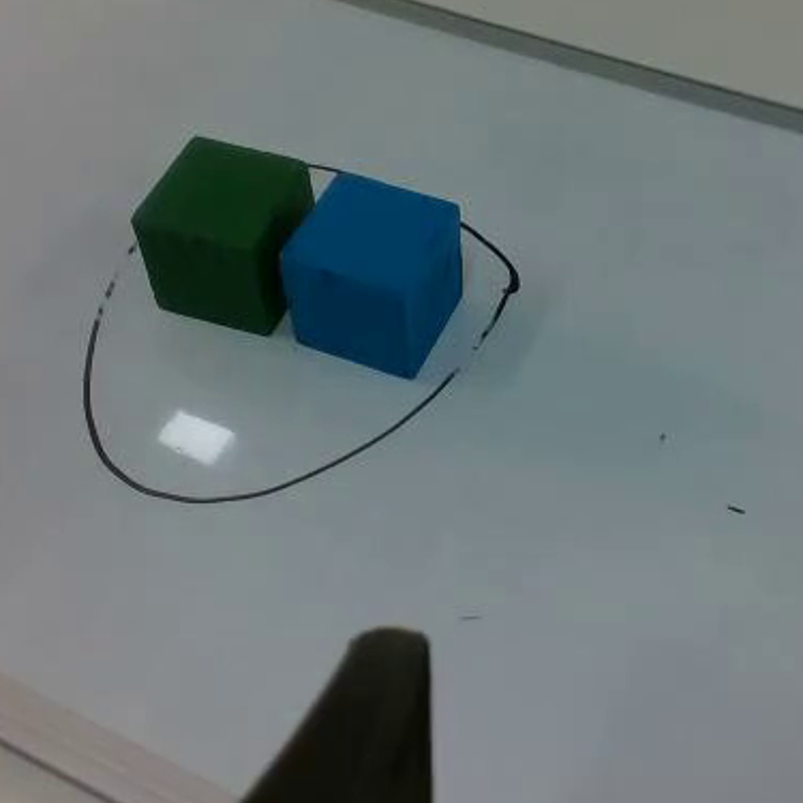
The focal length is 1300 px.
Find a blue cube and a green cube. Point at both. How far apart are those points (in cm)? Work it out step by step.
Blue cube: pixel (371, 270), depth ≈ 45.4 cm
Green cube: pixel (215, 223), depth ≈ 47.0 cm
Offset in the image plane ≈ 6.0 cm
Depth offset = 47.0 - 45.4 = 1.6 cm
Straight-line distance = √(offset in the image plane² + depth offset²) = √(6.0² + 1.6²) = 6.2 cm
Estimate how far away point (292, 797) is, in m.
0.088
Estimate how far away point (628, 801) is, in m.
0.382
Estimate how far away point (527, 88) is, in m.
0.604
